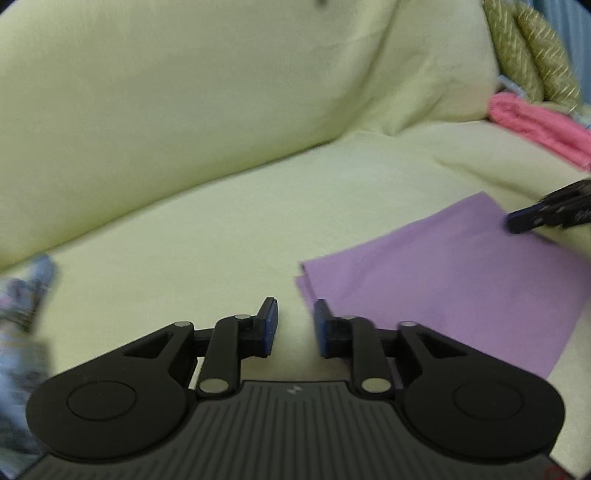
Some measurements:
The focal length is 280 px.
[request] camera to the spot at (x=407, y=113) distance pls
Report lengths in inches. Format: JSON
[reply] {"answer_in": 21.7}
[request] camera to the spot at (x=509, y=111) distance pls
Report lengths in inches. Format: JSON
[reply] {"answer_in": 23.6}
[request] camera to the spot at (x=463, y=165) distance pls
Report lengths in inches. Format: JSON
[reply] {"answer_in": 16.4}
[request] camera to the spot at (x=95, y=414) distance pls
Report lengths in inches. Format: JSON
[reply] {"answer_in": 1.6}
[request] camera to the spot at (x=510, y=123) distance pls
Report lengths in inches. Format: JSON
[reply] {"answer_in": 23.9}
